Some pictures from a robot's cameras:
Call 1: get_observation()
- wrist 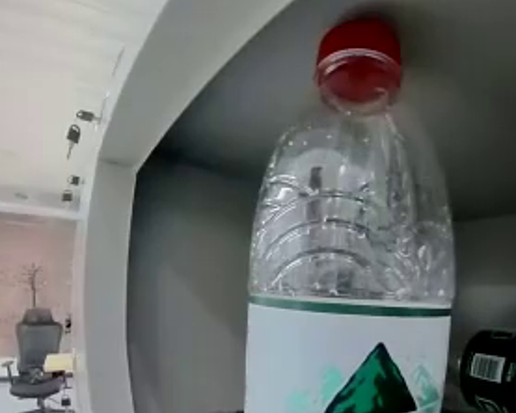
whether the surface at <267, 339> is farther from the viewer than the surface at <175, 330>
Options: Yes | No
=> No
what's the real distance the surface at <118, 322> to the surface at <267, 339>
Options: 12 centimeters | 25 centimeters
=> 12 centimeters
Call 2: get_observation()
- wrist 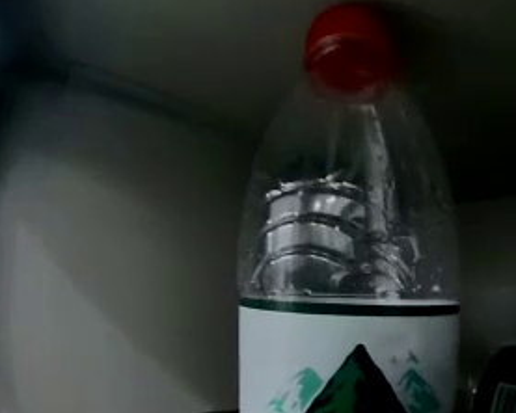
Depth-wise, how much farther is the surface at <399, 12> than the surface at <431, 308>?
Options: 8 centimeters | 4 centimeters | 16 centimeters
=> 4 centimeters
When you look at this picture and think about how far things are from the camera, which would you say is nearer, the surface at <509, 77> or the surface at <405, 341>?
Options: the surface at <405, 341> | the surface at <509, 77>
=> the surface at <405, 341>
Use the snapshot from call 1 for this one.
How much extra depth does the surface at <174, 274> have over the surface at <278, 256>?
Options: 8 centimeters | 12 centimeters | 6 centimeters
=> 12 centimeters
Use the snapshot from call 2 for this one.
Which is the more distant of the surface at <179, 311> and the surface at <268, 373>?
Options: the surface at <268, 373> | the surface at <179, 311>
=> the surface at <179, 311>
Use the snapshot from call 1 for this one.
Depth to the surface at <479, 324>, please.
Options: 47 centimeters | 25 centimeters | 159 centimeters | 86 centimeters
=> 25 centimeters
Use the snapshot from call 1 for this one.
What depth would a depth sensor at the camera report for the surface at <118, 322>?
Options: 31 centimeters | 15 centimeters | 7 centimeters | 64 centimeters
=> 15 centimeters
